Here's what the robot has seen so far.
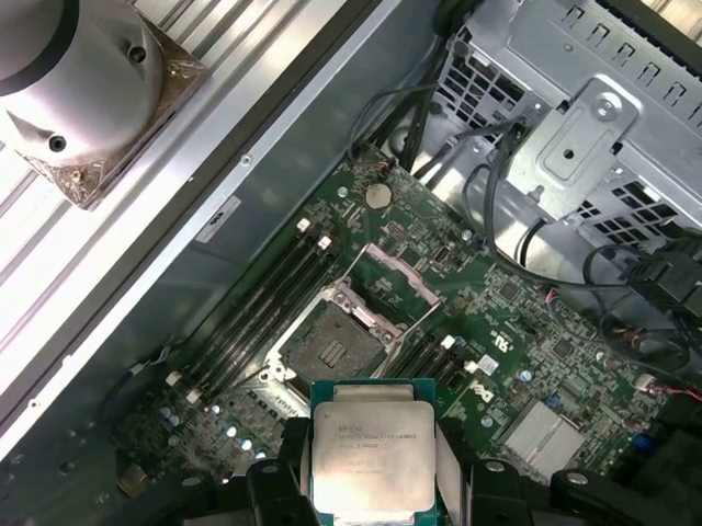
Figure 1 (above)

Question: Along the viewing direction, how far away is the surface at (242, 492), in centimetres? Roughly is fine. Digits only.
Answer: 11

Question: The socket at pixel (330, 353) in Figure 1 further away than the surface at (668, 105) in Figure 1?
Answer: yes

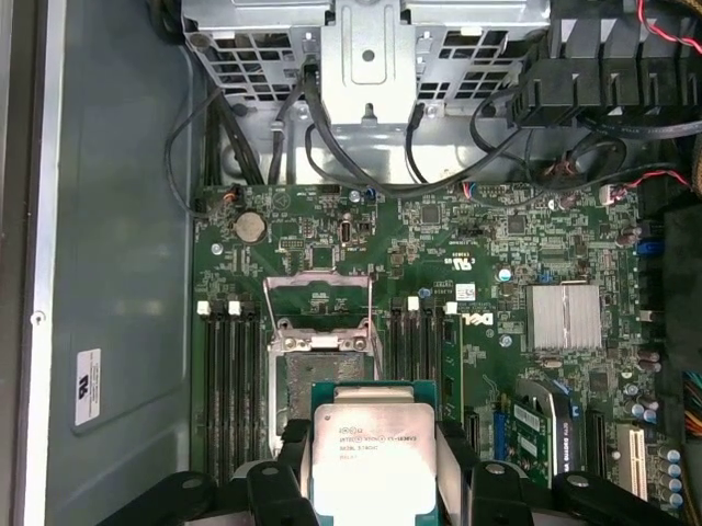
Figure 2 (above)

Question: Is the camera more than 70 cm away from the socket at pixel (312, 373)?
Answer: no

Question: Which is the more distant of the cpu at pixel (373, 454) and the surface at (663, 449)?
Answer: surface at (663, 449)

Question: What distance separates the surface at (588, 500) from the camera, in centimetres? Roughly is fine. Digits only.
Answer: 10

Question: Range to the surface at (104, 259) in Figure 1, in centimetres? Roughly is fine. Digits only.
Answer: 36

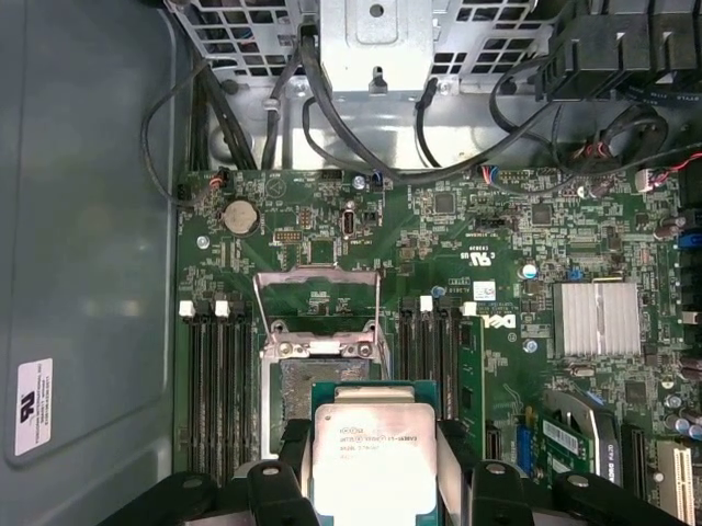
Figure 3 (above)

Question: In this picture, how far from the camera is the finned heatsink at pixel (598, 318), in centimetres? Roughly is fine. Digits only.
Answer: 25

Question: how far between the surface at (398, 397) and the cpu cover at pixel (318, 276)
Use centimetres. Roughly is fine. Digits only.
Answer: 11

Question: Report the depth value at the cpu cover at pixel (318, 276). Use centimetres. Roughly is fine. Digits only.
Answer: 25

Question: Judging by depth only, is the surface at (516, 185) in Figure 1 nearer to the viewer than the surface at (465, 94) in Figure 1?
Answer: yes

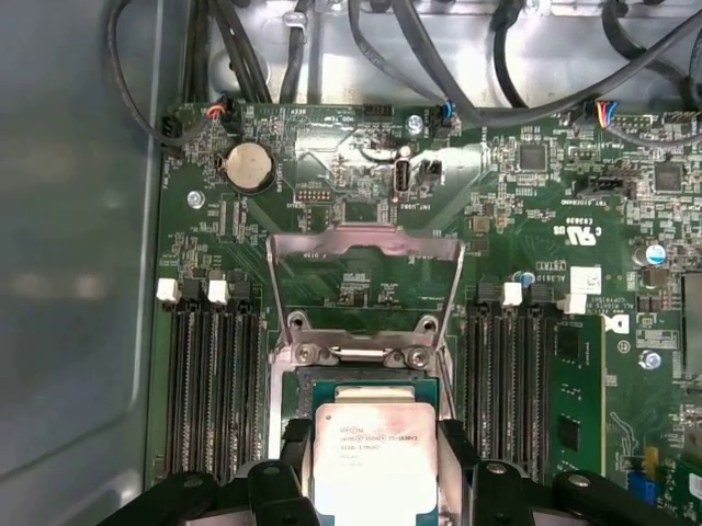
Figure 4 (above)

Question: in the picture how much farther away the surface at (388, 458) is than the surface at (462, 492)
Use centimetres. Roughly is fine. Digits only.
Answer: 4

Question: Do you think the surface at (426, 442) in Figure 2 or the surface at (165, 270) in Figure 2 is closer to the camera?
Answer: surface at (426, 442) in Figure 2

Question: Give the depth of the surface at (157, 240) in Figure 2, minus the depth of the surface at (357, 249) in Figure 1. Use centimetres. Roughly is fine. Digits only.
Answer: -9

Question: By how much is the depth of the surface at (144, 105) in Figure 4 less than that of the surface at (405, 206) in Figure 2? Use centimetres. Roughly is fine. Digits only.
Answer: 12

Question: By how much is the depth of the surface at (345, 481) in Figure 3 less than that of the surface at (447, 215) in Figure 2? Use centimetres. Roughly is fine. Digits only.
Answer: 15

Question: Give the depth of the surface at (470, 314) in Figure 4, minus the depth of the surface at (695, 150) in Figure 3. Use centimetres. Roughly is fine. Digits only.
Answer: -7

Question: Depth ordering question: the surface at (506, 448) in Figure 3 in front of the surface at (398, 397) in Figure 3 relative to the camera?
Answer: no

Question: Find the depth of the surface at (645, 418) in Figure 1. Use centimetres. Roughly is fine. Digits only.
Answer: 32

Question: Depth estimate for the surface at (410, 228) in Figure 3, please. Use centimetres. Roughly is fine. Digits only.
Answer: 26

